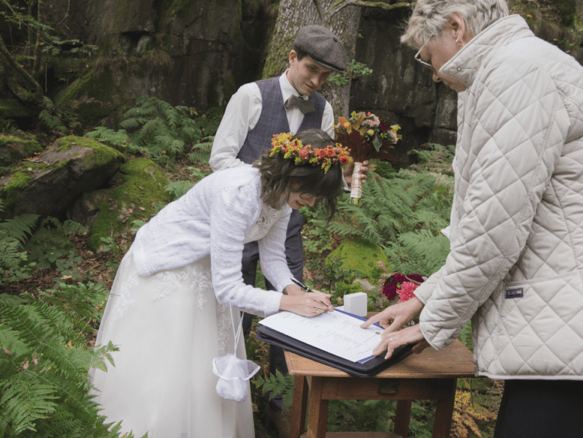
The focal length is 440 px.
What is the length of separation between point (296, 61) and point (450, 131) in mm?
6205

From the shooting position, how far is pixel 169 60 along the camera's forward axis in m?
7.20

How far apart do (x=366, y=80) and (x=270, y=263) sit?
6693 millimetres

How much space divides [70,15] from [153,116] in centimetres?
295

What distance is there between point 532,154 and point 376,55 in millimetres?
7636

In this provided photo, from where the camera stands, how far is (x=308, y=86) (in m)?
3.00

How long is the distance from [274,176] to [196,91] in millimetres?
6032

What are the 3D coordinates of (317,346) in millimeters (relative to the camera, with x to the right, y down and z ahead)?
(104, 500, 1744)

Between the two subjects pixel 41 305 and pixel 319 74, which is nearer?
pixel 41 305

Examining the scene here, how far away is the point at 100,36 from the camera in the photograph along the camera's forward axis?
24.5ft

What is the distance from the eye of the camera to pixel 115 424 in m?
2.13

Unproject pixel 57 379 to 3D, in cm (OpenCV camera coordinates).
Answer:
(-93, 64, 179)

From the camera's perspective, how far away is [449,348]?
1970 mm

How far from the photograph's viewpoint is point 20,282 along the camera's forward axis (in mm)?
4646

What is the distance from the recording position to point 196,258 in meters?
2.18

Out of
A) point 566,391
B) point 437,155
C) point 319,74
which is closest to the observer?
point 566,391

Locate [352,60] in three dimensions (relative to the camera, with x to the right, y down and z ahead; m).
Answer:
(0.73, -1.90, 5.24)

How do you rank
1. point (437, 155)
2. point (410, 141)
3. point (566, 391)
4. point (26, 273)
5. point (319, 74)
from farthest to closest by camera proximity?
point (410, 141) > point (437, 155) > point (26, 273) > point (319, 74) > point (566, 391)

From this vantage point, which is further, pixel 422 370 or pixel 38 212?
pixel 38 212

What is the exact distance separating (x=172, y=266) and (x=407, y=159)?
23.7 ft

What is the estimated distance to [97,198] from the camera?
5.52 meters

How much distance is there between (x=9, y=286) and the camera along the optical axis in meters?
4.53

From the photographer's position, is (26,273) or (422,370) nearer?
(422,370)
